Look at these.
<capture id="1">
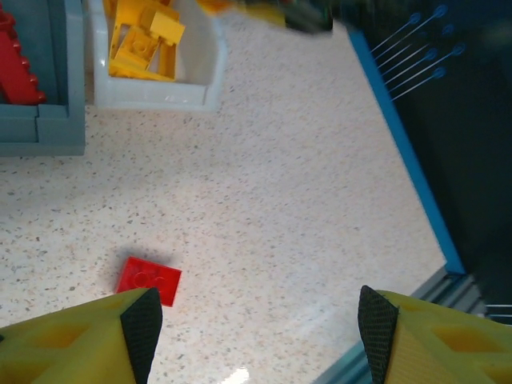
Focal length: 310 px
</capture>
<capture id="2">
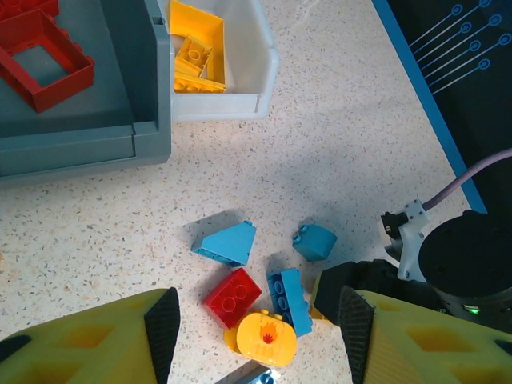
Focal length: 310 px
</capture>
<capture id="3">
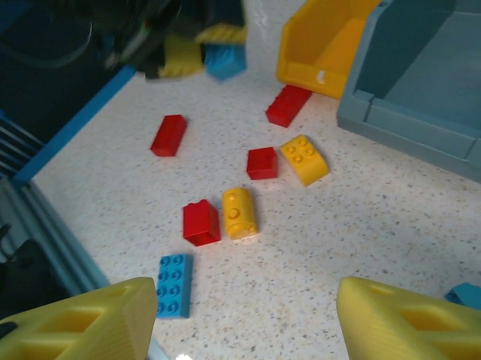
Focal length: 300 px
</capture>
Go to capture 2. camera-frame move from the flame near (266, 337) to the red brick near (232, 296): 0.031 meters to the left, 0.035 meters up and 0.007 meters forward
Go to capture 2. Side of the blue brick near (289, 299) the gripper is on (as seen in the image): left
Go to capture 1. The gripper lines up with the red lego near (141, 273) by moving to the left.
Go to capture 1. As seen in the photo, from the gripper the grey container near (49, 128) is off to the left.
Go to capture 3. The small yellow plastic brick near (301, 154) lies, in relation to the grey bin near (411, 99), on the left side of it in the image.
